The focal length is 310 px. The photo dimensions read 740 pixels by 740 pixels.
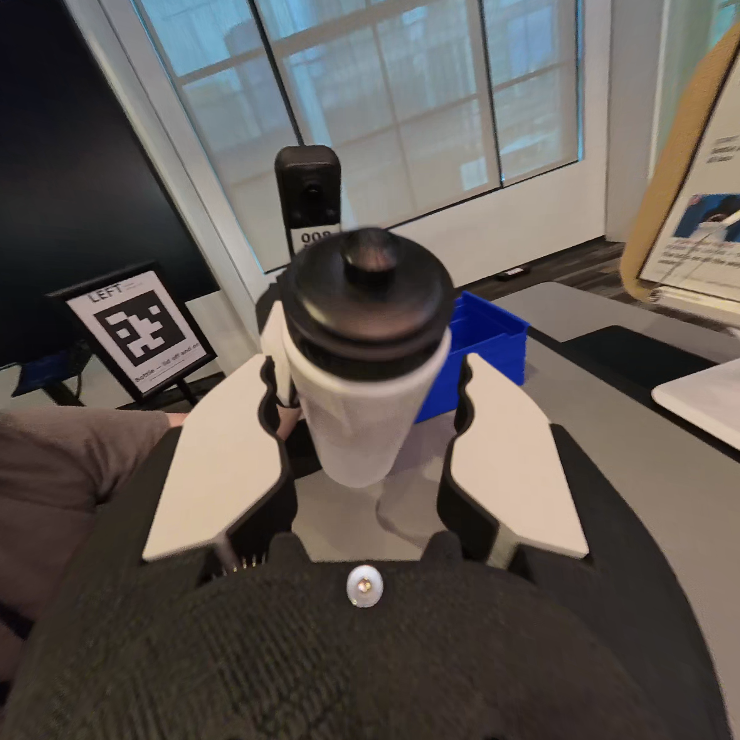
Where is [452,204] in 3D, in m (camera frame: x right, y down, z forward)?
(0.733, -1.478, 2.766)

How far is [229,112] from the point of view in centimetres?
228.8

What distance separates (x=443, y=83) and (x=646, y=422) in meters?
3.060

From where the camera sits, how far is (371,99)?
237.3 centimetres

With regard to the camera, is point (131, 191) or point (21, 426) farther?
point (131, 191)

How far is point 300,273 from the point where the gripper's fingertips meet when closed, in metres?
0.050

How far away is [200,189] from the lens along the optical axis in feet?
7.910

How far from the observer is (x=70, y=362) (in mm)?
1355

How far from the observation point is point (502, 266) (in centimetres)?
299.9

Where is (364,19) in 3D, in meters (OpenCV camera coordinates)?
(-0.036, -2.453, 2.175)

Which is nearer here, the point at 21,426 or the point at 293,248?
the point at 293,248

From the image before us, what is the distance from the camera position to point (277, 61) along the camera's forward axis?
2203 millimetres

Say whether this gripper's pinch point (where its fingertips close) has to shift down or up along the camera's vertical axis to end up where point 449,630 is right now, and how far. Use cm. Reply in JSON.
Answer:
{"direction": "down", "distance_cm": 4.4}

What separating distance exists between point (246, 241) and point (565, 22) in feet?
9.669

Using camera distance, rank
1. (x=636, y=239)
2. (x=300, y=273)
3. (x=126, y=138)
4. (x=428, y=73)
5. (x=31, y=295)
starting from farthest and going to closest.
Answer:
(x=428, y=73), (x=31, y=295), (x=126, y=138), (x=636, y=239), (x=300, y=273)

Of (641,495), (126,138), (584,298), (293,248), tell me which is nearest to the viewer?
(293,248)

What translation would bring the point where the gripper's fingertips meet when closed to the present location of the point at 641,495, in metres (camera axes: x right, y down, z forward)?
(0.255, 0.123, 0.144)

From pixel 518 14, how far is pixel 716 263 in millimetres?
3311

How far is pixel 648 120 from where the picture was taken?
2.299 meters

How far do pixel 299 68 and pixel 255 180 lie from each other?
0.813 meters

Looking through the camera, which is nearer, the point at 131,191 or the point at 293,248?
the point at 293,248

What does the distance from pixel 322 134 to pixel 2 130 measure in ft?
6.404

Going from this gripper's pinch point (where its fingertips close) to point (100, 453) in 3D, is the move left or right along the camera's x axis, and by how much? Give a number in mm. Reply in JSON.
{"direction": "left", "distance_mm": 315}

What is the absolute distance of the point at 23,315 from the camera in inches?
48.98

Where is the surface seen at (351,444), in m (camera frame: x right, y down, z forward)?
(-0.009, 0.035, 0.146)

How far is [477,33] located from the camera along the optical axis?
7.517 ft

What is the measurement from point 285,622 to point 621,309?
2.318ft
